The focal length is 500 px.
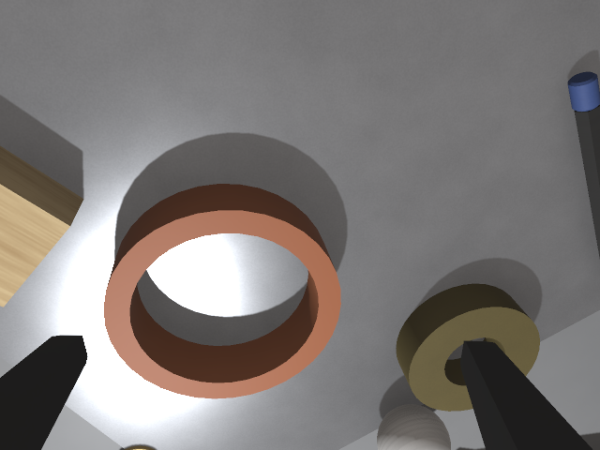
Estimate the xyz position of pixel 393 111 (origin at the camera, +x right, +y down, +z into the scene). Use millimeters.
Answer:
(37, -45, 198)

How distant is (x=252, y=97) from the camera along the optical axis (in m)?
0.186

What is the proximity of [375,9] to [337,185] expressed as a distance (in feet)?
0.227

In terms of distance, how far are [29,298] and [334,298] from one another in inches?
5.09

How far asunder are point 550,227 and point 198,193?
16.8cm

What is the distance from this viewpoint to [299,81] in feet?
0.611

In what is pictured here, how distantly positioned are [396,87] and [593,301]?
172 mm

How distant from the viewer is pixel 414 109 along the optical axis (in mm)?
199

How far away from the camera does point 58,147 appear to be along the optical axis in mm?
183

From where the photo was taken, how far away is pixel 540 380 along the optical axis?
295 mm

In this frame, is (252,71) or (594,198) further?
(594,198)

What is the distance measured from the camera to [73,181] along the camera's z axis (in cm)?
19.0

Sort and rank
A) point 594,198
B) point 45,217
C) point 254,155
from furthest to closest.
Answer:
1. point 594,198
2. point 254,155
3. point 45,217

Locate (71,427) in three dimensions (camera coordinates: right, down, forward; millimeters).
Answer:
(-115, 102, 251)

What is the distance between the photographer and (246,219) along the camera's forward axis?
183 mm

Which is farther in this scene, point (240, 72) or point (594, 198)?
point (594, 198)

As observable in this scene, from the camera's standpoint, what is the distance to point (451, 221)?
0.749ft
